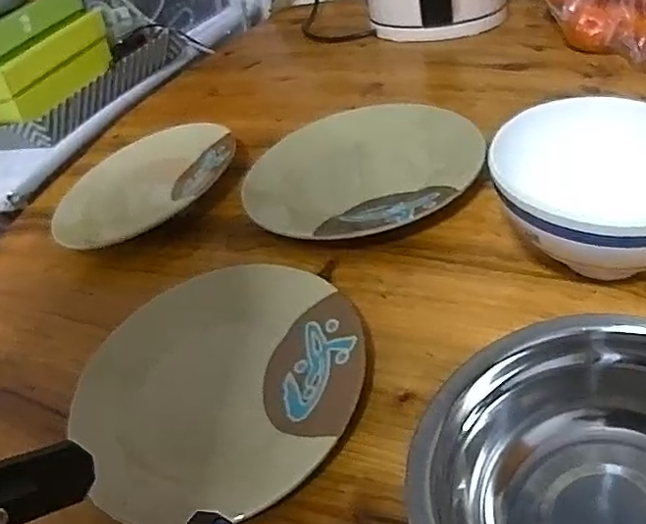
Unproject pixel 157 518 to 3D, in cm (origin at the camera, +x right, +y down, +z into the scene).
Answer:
(-7.1, 9.7, 22.0)

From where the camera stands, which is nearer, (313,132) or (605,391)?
(605,391)

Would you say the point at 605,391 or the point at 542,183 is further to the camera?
the point at 542,183

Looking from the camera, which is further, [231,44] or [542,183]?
[231,44]

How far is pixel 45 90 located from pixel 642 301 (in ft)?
2.11

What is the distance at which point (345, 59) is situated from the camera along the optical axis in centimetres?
56.7

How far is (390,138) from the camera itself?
39.3cm

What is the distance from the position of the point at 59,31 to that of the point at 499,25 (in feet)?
1.62

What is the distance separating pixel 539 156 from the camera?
27.7cm

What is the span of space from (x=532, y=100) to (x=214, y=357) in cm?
29.8

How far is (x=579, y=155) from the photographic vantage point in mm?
280

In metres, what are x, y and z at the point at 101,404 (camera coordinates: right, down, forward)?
(-0.112, 0.065, 0.279)

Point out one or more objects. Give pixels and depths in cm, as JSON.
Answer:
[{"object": "steel bowl", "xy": [609, 491], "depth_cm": 18.3}]

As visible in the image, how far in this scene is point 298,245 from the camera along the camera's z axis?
34.7cm

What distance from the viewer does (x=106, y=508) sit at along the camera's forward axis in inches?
8.97

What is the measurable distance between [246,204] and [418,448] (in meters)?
0.21

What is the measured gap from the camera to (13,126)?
62.7 centimetres

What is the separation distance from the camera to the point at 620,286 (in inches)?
10.23
